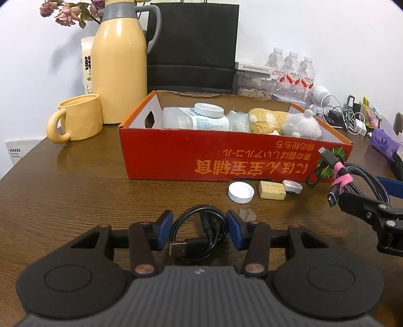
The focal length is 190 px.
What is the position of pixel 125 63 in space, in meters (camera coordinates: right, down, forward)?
(-0.159, -0.223, 0.335)

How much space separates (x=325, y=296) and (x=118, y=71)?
44.0cm

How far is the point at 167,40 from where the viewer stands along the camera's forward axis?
43.1cm

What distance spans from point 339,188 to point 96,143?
37.1 centimetres

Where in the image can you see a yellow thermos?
[117,63]

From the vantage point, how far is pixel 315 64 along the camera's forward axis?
0.54 meters

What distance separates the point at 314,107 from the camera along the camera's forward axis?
59.4 centimetres

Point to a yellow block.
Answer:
[271, 194]

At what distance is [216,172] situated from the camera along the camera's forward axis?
228 mm

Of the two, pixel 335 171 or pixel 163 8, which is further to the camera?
pixel 163 8

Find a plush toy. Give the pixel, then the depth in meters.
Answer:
(287, 123), 0.291 meters

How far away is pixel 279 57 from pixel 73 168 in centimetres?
65.7

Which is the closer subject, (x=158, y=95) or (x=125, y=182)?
(x=125, y=182)

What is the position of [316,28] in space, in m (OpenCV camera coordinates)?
(0.437, -0.525, 0.457)

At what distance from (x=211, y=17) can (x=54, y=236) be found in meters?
0.57

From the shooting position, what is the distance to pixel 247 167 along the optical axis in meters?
0.23

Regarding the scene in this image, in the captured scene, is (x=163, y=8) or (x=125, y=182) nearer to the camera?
(x=125, y=182)

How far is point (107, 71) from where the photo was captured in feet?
1.07

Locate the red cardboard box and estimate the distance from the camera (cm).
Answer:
[176, 160], 21.5 cm

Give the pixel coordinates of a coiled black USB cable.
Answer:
[212,226]

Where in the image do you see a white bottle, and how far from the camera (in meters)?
(198, 118), 0.226 meters

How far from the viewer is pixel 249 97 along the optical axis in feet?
1.29

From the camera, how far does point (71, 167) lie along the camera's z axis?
24.3cm
